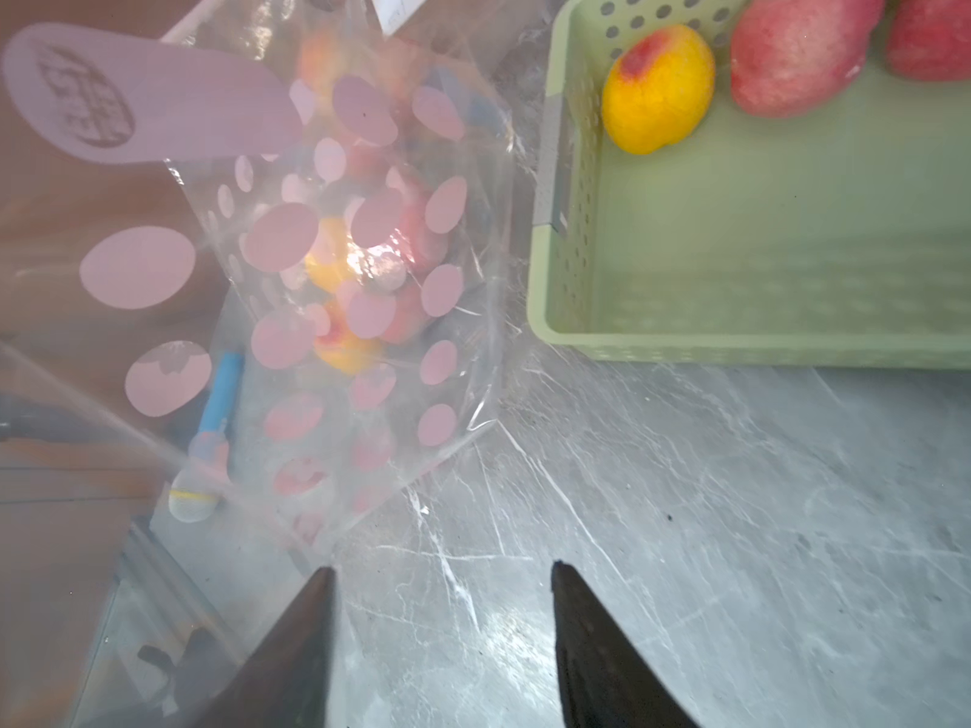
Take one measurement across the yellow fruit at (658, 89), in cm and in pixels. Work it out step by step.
Real size ≈ 6.0 cm
Edge pixels: (630, 49), (689, 134)
Size in pixels = √((689 − 630)² + (134 − 49)²) = 103 px
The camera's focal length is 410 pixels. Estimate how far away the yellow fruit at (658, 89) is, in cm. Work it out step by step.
Depth = focal length × real size / size in pixels = 410 × 6.0 / 103 = 23.9 cm
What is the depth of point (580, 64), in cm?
26.5
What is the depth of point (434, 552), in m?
0.32
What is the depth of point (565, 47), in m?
0.25
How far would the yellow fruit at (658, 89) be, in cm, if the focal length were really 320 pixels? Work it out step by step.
Depth = focal length × real size / size in pixels = 320 × 6.0 / 103 = 18.6 cm
